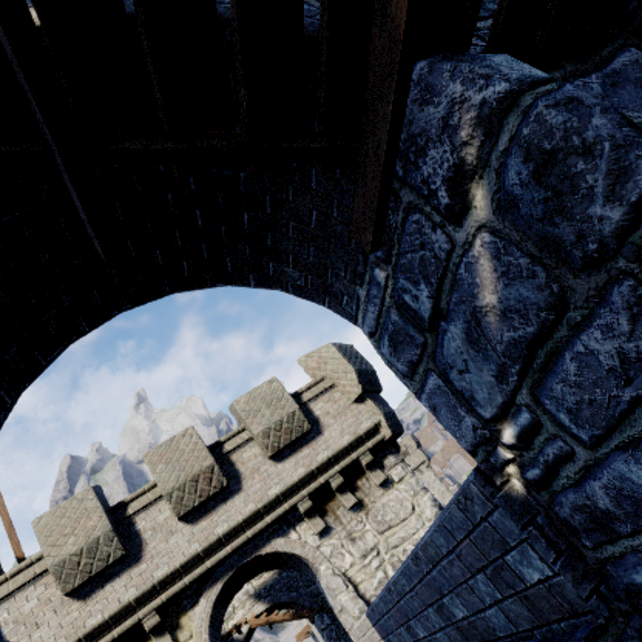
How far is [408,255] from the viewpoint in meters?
2.93

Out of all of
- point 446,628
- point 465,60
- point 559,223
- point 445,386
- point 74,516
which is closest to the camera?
point 559,223

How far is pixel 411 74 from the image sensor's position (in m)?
2.13

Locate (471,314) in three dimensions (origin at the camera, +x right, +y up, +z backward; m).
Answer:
(0.85, 0.04, -2.69)

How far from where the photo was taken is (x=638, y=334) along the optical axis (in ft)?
6.19

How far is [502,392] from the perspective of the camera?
2.80 m

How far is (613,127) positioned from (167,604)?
12690 millimetres

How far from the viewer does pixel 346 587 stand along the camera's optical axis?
38.0 feet

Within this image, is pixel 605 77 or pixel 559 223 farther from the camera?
pixel 605 77

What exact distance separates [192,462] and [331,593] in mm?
4618

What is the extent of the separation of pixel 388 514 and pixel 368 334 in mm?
10189

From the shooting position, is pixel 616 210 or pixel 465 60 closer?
pixel 616 210

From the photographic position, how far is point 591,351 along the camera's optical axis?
2118mm

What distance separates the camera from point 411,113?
7.73ft

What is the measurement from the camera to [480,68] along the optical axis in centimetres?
204

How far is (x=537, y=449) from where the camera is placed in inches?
109

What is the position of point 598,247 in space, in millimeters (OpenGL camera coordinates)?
(1092, 290, -1855)

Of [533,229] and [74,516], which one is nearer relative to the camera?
[533,229]

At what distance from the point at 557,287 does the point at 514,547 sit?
1925mm

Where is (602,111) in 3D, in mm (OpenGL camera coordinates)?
(1130, 837, -1874)

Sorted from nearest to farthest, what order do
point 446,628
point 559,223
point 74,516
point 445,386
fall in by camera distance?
point 559,223 < point 445,386 < point 446,628 < point 74,516

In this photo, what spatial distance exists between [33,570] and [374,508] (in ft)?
25.7

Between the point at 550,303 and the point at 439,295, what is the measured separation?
76cm
